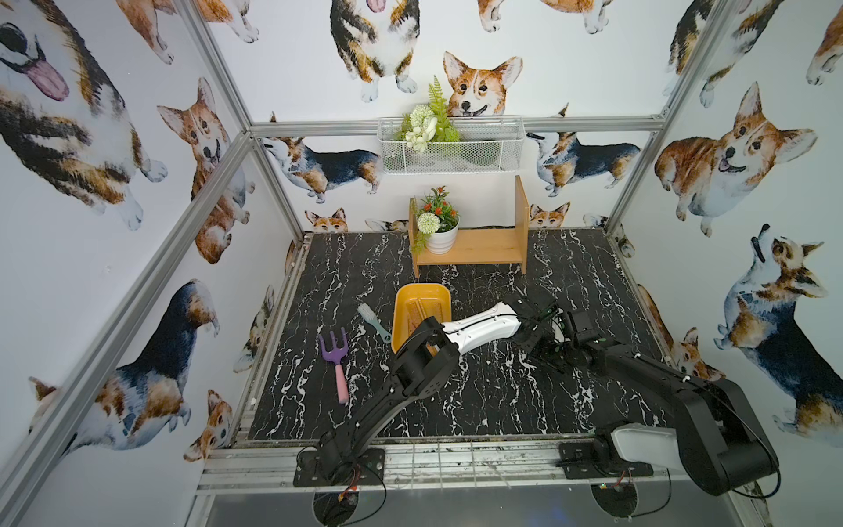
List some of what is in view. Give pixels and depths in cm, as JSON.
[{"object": "wooden shelf", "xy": [430, 246], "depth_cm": 103.2}, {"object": "potted flower plant", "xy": [437, 219], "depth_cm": 96.0}, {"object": "white wire basket", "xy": [485, 144], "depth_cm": 86.2}, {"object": "green fern white flowers", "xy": [424, 124], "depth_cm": 80.7}]
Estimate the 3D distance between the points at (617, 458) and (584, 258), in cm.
66.3
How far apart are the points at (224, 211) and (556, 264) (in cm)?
101.2
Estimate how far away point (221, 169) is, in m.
0.812
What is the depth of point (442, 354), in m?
0.567
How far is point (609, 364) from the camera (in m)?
0.632
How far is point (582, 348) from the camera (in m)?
0.679
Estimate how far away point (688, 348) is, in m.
0.911
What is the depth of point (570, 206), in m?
1.217
